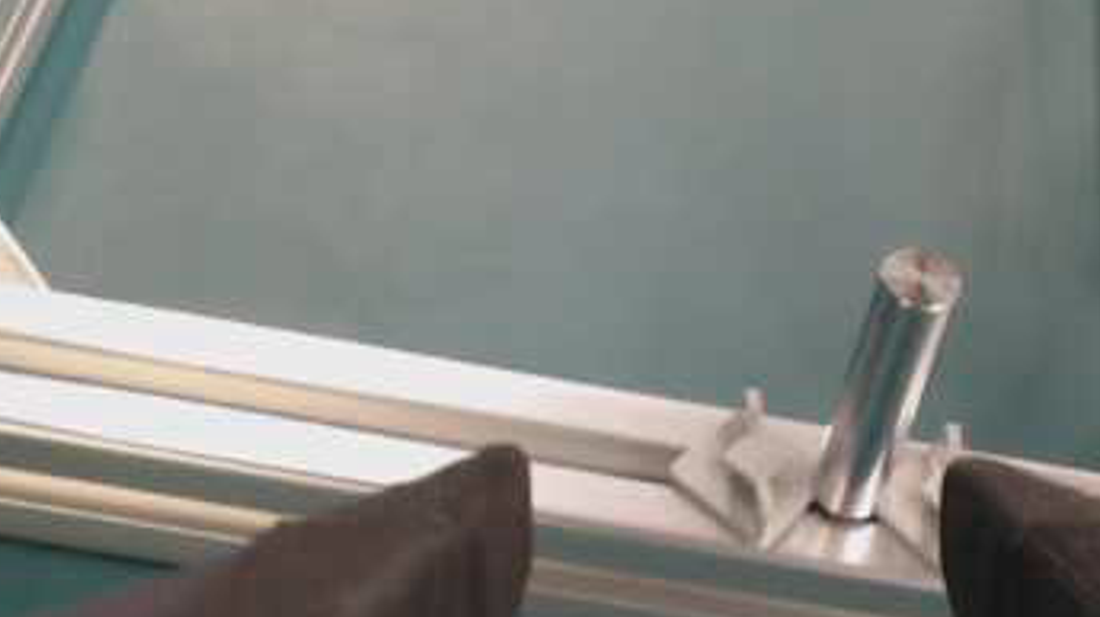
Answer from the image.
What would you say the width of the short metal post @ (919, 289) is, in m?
0.012
